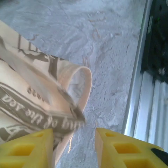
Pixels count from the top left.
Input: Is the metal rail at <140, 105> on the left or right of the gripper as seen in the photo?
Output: From what I can see, right.
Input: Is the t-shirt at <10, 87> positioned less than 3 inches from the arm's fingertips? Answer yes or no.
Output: yes
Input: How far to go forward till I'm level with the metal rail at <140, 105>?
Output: Approximately 10 centimetres.
